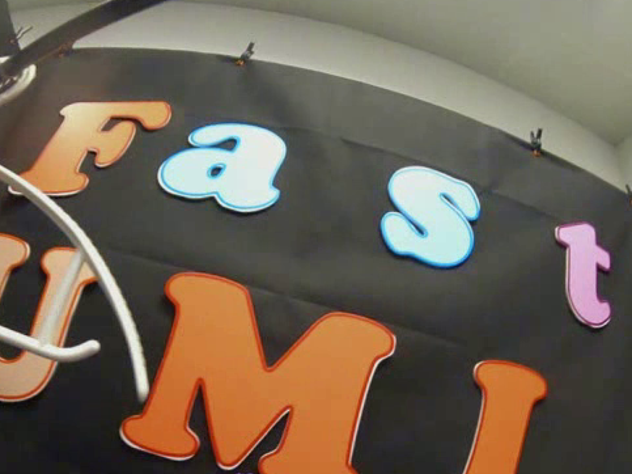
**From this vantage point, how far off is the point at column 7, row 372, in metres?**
0.558 metres.

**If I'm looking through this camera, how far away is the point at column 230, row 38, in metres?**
1.791 metres.

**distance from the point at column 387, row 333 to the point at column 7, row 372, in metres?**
0.683 metres.

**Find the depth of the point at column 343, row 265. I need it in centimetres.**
72.2 centimetres.

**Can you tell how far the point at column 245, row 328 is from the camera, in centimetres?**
63.3 centimetres.

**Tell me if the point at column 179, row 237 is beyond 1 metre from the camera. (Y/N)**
N.

